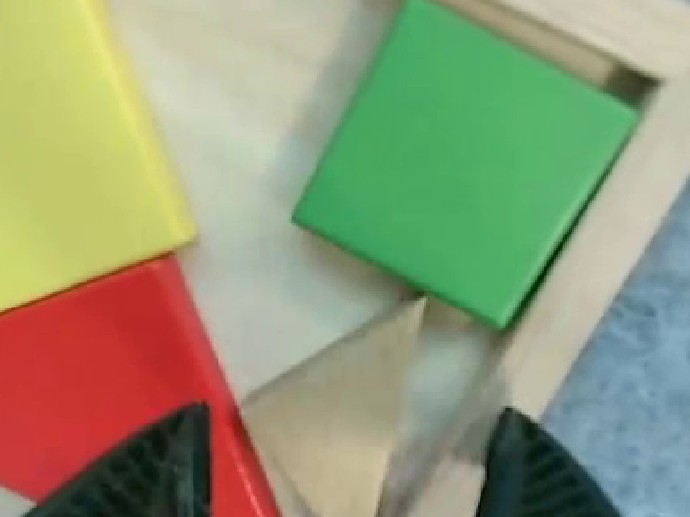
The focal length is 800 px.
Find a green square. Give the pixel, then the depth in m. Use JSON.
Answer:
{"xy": [464, 155], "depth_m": 0.113}

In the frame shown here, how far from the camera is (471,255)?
0.381 ft

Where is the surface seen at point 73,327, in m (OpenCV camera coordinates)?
(-0.043, 0.011, 0.125)

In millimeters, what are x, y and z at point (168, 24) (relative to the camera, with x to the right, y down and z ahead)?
(-26, -35, 120)

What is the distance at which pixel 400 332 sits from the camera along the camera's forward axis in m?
0.124

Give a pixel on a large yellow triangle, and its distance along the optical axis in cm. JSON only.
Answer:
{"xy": [0, 155], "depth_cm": 11.9}

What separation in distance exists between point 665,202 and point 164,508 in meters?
0.079

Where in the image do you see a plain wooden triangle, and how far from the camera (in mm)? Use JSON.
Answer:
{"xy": [339, 430], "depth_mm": 129}

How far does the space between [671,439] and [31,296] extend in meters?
0.104

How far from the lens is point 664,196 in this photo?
0.375 feet

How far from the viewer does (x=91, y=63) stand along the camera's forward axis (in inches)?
4.51

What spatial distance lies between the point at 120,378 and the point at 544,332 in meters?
0.066

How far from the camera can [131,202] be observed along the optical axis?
0.389 feet

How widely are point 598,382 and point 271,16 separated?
7.6cm

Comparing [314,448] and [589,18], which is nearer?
[589,18]

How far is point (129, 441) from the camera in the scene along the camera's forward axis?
0.105 meters

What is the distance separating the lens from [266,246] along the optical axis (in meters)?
0.127

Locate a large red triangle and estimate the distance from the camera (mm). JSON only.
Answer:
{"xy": [90, 389], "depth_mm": 127}

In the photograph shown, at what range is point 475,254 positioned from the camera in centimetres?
11.6
